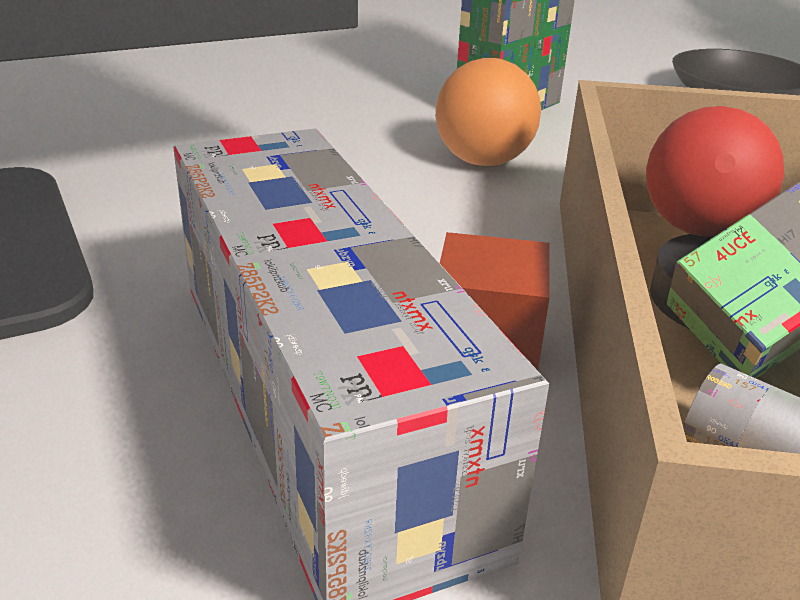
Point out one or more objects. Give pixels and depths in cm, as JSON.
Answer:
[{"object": "bowl", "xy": [737, 71], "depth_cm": 69.3}]

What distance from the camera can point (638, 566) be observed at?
0.727 ft

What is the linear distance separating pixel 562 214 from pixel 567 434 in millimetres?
184

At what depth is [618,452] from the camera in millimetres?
250

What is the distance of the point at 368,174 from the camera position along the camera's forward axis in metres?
0.52

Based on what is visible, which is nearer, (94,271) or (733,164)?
(733,164)

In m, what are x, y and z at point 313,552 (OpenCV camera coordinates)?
(-0.025, 0.074, 0.240)

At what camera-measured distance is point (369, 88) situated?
0.66m

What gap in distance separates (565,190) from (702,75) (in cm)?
30.0

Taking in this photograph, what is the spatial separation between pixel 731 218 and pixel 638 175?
0.09 meters

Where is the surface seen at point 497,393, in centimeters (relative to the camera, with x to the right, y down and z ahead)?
(2.6, 2.5, 22.0)

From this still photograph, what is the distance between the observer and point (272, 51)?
2.403 ft

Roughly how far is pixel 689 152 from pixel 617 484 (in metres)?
0.20

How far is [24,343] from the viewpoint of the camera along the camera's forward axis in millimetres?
357

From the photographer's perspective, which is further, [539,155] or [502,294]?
[539,155]

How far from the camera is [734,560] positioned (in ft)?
0.71

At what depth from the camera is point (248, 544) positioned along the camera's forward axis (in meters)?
0.27

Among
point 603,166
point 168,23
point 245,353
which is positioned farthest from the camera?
point 168,23
